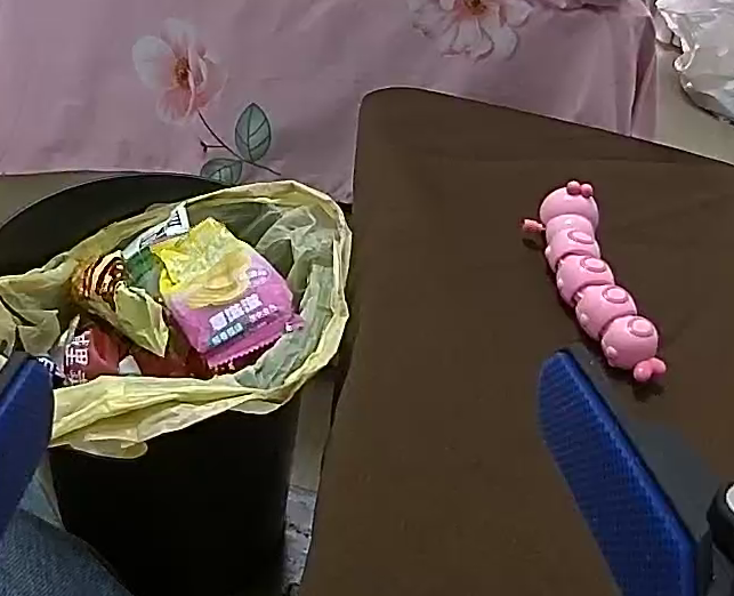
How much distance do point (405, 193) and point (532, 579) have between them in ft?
0.868

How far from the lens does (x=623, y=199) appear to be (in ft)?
1.617

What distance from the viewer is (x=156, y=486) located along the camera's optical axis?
0.382 m

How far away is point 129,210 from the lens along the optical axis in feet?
1.568

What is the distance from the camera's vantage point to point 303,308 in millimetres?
385

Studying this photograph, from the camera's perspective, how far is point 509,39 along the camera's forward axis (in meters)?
0.620

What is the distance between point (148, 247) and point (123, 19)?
0.370 metres

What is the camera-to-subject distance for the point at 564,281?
1.258ft

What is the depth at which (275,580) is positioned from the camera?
0.516 m

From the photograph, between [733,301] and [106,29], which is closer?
[733,301]

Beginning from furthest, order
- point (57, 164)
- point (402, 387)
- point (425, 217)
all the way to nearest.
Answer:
1. point (57, 164)
2. point (425, 217)
3. point (402, 387)

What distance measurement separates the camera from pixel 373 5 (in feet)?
2.056

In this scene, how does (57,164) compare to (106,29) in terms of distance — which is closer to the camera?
(106,29)

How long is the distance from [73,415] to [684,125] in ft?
6.063

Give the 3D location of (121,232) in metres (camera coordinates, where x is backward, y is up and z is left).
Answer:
(-0.480, 0.044, 0.175)

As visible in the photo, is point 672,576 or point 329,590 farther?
point 329,590

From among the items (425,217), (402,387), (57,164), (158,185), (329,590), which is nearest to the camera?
(329,590)

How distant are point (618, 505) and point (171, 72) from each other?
2.372 ft

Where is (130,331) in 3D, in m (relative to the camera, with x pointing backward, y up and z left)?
(-0.371, -0.021, 0.129)

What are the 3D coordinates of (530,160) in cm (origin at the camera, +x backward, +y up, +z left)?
(-51.2, 10.0, -12.4)

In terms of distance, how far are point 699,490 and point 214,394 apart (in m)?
0.248

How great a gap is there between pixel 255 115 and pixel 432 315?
1.442 feet

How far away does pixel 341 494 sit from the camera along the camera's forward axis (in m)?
0.280
